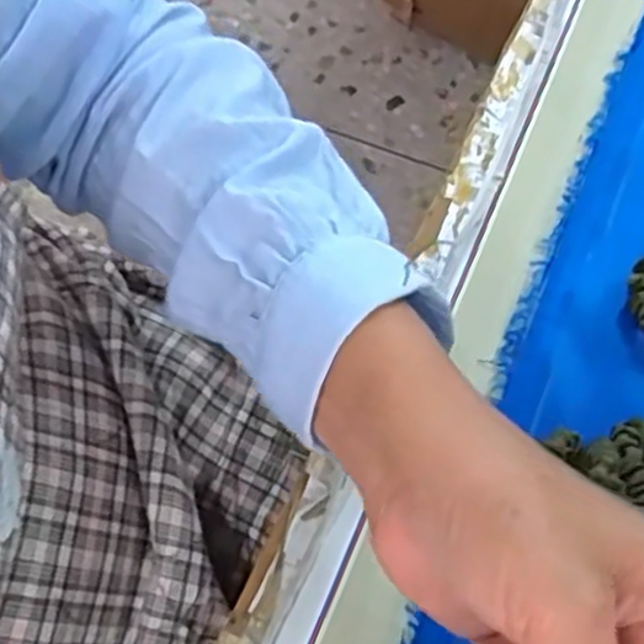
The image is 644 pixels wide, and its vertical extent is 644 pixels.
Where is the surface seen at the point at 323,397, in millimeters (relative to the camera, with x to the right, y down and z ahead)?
(1, 24, 269)

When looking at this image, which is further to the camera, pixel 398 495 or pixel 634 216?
pixel 634 216

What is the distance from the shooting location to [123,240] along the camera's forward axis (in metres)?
0.345

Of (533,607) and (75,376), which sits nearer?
(533,607)

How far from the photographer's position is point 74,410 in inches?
15.01

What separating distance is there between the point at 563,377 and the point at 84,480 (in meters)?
0.210

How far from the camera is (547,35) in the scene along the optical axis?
15.90 inches

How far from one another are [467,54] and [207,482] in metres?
1.024

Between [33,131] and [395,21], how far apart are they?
110.2 cm

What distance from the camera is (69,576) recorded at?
0.359 metres

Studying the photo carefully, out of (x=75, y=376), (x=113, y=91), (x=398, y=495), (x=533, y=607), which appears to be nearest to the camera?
(x=533, y=607)

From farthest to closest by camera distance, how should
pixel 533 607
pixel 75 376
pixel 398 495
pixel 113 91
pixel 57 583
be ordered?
pixel 75 376 > pixel 57 583 > pixel 113 91 > pixel 398 495 > pixel 533 607

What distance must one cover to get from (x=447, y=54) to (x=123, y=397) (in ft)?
3.397

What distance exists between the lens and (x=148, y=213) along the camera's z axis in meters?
0.315

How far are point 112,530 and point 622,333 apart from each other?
0.239 m

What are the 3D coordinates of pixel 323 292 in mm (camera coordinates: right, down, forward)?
(1, -9, 262)

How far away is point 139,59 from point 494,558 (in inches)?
8.63

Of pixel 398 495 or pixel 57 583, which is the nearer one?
pixel 398 495

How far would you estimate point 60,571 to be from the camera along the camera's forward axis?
0.356m

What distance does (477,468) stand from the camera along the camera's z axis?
220mm

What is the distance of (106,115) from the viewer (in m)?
0.323

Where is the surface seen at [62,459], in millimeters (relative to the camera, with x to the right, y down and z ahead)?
(-109, 59, 366)

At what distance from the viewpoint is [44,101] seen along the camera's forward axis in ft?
1.044
